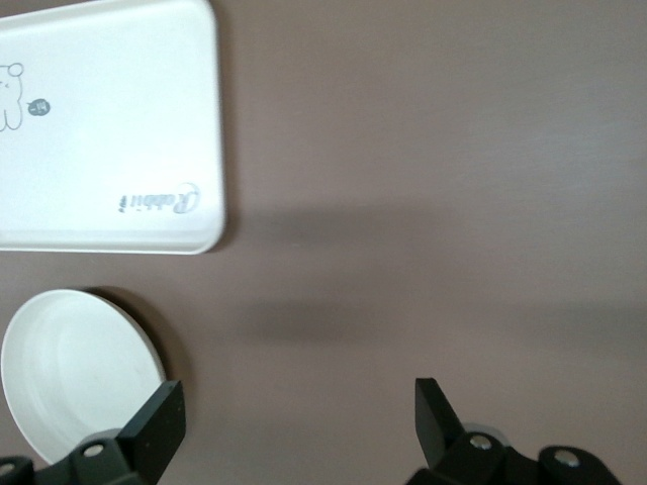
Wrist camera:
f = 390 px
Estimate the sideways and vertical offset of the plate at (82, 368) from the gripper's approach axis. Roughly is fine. 24 centimetres to the left; 9 centimetres down.
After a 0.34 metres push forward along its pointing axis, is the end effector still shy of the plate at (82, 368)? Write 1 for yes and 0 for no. 0
